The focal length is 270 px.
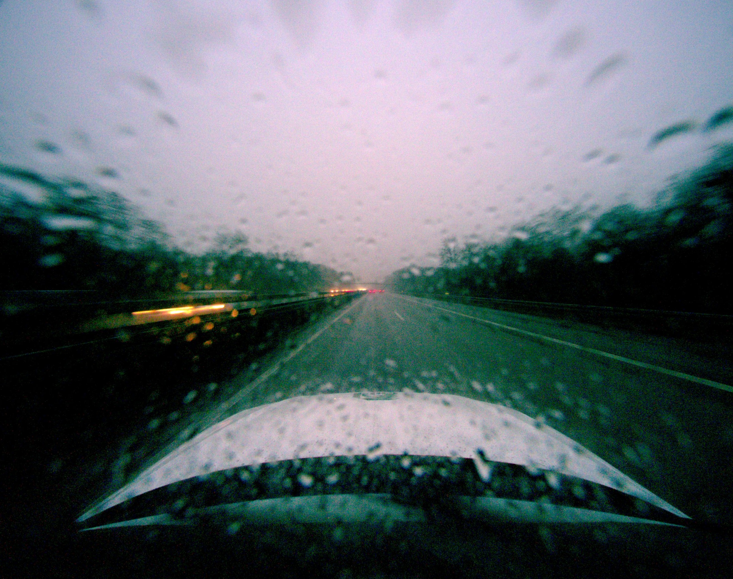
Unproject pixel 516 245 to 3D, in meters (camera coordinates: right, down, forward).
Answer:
(23.80, -6.87, 45.17)

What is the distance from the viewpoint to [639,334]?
879cm

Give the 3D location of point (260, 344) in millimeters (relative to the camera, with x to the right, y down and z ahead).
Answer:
(-2942, 1472, 7222)

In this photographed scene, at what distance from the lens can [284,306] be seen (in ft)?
44.3

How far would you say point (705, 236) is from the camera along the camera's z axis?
1063 inches

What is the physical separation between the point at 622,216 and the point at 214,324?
148 feet

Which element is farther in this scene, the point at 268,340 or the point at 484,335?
the point at 484,335

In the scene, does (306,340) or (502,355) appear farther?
(306,340)

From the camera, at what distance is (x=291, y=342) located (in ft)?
25.2

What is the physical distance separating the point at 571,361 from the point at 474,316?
9.44 m

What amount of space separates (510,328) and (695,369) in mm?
5637

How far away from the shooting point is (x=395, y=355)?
20.9 feet

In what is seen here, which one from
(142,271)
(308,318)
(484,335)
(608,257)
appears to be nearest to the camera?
(484,335)

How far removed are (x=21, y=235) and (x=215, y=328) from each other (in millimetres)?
42017

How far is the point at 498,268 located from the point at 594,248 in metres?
14.5

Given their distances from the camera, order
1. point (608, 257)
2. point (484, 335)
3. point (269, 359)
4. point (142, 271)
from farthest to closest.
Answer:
point (142, 271) → point (608, 257) → point (484, 335) → point (269, 359)

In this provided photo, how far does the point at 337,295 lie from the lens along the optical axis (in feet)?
106

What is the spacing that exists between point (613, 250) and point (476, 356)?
34.7 m

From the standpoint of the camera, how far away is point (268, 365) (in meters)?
5.72

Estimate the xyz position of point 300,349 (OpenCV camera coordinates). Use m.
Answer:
(-1.85, 1.57, 7.15)

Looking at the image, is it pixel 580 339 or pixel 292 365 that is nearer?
pixel 292 365

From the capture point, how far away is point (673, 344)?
23.8 ft

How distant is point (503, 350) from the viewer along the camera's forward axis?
21.7ft
